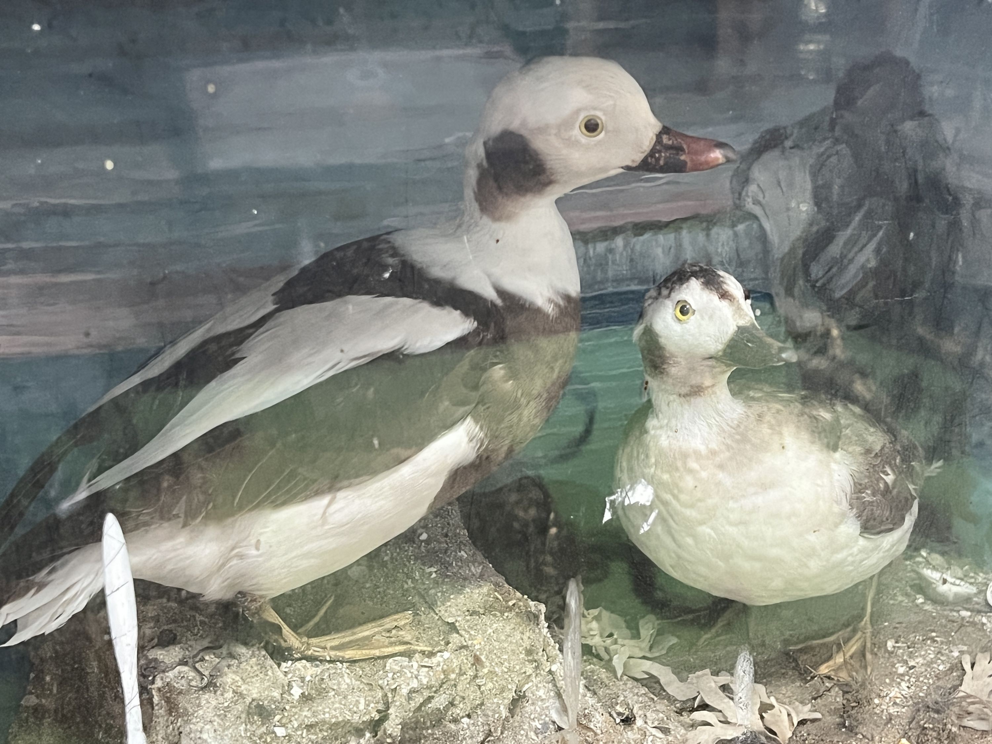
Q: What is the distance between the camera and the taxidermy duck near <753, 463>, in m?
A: 0.473
